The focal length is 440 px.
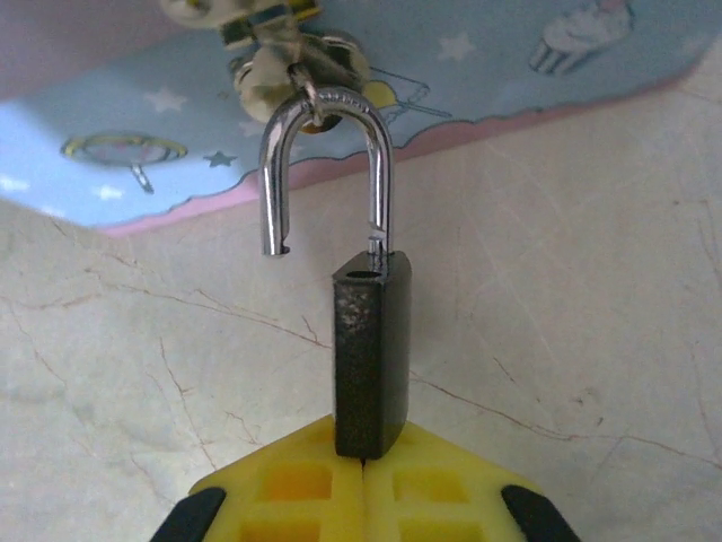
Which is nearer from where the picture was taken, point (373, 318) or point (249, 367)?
point (373, 318)

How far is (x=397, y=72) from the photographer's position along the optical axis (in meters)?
0.082

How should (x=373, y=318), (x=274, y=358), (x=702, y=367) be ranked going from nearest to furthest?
(x=373, y=318) < (x=702, y=367) < (x=274, y=358)

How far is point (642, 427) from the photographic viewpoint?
3.54 inches

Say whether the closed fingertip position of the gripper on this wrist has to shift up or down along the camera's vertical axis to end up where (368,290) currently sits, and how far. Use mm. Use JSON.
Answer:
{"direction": "up", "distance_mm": 32}

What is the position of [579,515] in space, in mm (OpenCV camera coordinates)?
(46, 50, 90)

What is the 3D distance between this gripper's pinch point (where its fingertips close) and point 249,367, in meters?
0.037

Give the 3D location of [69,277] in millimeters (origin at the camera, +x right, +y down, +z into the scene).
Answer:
(-87, 1, 134)

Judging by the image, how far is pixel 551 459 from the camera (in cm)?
9.3

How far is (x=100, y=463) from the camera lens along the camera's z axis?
0.390ft

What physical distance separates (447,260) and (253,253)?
5.1 centimetres

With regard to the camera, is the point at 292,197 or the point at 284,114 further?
the point at 292,197

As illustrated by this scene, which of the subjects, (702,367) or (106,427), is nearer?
(702,367)

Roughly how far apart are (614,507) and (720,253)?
0.057 m

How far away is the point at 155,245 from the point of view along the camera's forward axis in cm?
12.8

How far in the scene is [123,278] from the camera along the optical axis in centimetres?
12.9

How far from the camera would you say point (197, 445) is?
0.371 ft

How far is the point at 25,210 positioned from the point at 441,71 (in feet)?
0.456

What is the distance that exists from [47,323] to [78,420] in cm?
3.2

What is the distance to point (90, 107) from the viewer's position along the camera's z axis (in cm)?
7.7

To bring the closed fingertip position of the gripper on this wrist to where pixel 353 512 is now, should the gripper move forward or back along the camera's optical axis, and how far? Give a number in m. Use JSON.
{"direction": "back", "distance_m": 0.034}

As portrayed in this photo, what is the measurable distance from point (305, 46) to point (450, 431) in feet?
0.270

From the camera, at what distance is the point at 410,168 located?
11.3 cm

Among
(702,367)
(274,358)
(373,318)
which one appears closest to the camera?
(373,318)

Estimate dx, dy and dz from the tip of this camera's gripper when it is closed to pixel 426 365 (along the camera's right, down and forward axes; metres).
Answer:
(0.015, -0.014, 0.010)

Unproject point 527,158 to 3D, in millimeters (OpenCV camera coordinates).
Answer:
(41, -27, 106)
